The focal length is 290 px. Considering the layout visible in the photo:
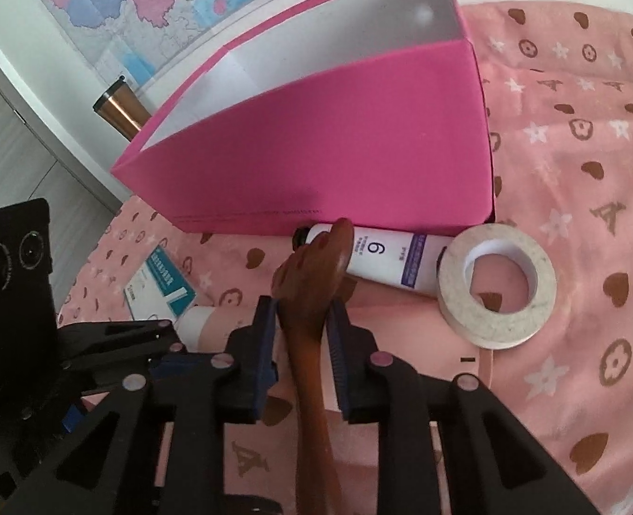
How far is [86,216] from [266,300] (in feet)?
5.00

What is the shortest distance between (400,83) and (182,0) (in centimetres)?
45.7

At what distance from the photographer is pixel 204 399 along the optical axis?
63mm

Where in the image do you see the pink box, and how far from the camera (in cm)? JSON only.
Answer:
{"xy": [334, 163], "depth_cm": 12.2}

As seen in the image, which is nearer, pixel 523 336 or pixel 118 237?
pixel 523 336

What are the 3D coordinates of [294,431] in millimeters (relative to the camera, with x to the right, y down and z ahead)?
(-10, 88, 126)

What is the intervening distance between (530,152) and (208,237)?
0.27m

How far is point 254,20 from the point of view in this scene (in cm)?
29.8

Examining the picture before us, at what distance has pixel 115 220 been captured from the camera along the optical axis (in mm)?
440

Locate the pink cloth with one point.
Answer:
[592,267]

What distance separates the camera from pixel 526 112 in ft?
0.51

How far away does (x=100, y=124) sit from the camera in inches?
30.06

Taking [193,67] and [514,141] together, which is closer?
[514,141]

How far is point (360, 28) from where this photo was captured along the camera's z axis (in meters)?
0.24

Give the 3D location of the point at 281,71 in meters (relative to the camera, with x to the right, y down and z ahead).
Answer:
(-0.044, -0.245, 0.326)

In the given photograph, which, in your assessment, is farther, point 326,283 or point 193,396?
point 326,283

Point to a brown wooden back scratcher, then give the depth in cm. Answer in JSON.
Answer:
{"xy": [310, 314], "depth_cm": 11.2}

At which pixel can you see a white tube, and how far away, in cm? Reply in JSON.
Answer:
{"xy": [385, 257], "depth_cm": 14.2}

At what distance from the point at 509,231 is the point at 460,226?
0.03 m

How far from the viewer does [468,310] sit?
0.10 metres

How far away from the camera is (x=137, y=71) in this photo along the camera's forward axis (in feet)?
1.49
